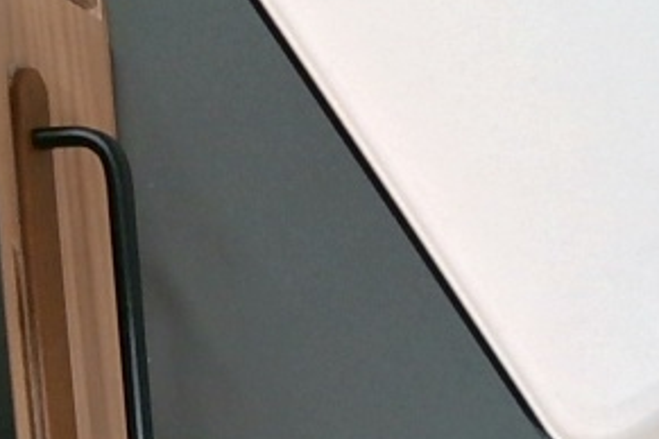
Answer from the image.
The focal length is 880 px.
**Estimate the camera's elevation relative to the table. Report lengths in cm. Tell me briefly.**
The camera is 42.1 centimeters above the table.

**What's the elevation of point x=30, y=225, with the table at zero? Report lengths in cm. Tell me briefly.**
Point x=30, y=225 is 14.1 centimeters above the table.

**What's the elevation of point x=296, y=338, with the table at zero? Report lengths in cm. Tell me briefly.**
Measured up from the table, point x=296, y=338 is at 0.0 centimeters.

